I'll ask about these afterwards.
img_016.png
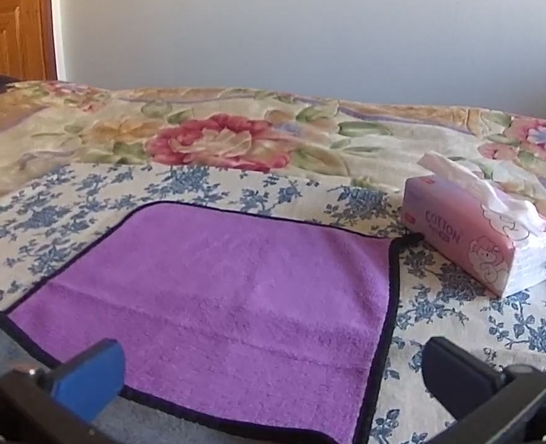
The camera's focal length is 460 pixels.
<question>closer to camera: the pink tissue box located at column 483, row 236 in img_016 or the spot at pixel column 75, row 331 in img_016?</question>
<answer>spot at pixel column 75, row 331 in img_016</answer>
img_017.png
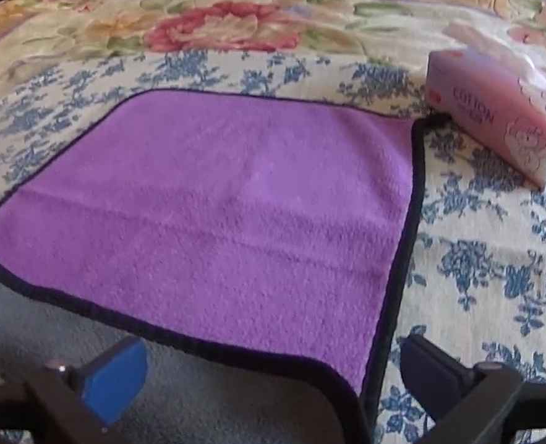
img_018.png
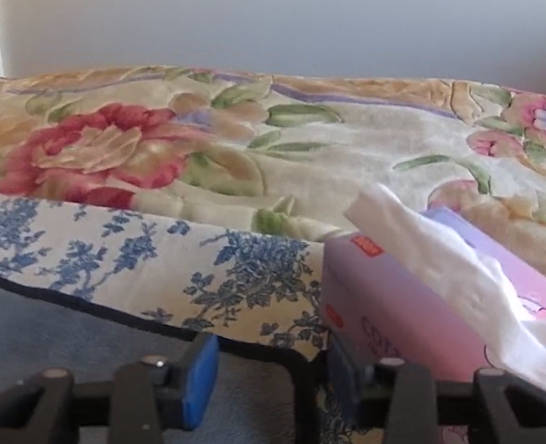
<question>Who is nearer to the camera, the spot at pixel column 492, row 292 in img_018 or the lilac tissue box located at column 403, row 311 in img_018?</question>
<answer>spot at pixel column 492, row 292 in img_018</answer>
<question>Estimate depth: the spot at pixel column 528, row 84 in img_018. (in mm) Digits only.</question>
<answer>1248</answer>
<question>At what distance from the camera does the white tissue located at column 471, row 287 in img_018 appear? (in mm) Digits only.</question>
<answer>157</answer>
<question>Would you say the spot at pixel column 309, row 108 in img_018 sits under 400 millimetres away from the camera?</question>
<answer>no</answer>
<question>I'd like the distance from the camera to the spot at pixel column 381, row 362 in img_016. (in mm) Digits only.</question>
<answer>293</answer>
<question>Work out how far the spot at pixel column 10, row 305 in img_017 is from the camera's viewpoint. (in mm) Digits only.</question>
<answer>216</answer>
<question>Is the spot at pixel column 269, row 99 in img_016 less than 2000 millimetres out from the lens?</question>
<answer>yes</answer>
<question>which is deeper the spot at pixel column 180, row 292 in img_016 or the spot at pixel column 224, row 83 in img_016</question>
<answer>spot at pixel column 224, row 83 in img_016</answer>
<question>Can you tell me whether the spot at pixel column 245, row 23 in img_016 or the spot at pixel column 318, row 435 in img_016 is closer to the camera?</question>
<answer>spot at pixel column 318, row 435 in img_016</answer>
